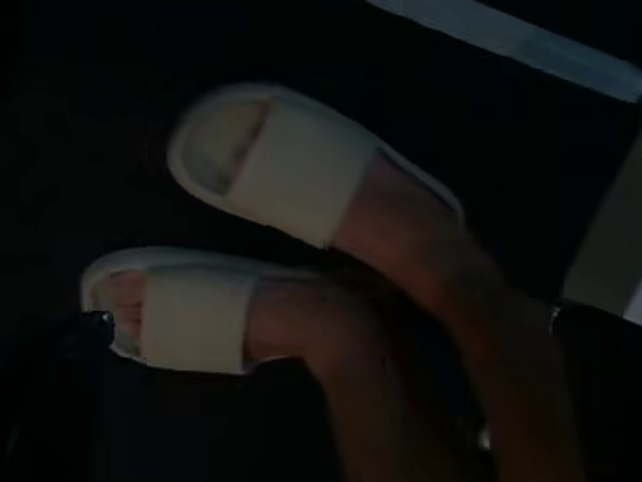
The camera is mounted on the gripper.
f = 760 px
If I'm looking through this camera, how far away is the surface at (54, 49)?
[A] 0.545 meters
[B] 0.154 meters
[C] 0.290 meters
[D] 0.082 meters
[A]
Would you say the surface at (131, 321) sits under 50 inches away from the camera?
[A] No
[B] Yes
[B]
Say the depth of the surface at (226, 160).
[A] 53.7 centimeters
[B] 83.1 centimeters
[A]
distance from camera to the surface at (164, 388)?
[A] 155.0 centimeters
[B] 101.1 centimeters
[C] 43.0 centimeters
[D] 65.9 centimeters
[D]
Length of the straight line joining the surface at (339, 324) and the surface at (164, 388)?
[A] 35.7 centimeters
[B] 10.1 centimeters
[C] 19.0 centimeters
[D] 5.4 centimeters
[C]
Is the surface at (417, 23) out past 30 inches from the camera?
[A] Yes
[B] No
[B]
